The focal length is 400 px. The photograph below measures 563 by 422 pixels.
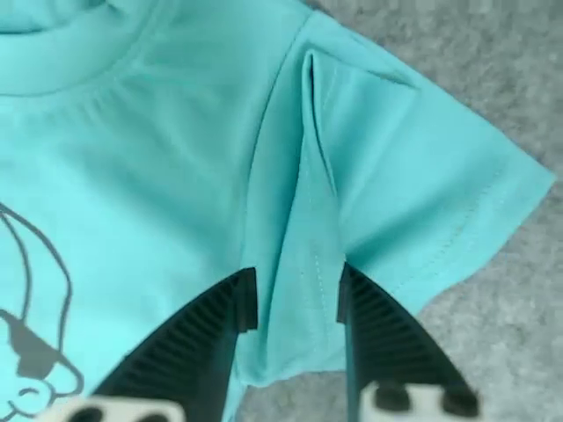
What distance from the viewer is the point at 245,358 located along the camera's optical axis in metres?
0.153

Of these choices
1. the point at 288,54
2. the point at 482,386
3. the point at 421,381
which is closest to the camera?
the point at 421,381

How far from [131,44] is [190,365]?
0.110 metres

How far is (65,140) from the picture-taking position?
0.158 meters

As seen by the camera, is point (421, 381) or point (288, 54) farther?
point (288, 54)

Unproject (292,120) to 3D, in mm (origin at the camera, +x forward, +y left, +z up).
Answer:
(138, -4, 32)

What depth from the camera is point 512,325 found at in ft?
0.531

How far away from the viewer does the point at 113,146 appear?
0.158 m

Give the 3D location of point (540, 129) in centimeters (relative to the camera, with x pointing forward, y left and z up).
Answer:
(14.4, -9.4, 3.0)

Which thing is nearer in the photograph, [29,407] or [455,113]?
[455,113]

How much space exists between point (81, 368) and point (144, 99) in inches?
5.07

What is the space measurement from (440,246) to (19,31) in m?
0.170

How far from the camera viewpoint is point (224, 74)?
142 mm

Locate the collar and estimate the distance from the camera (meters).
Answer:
[71, 53], 0.140 meters

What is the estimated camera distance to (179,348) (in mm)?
94

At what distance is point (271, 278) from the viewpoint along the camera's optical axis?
0.148 metres

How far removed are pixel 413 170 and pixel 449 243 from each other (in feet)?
0.095

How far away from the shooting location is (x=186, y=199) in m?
0.160
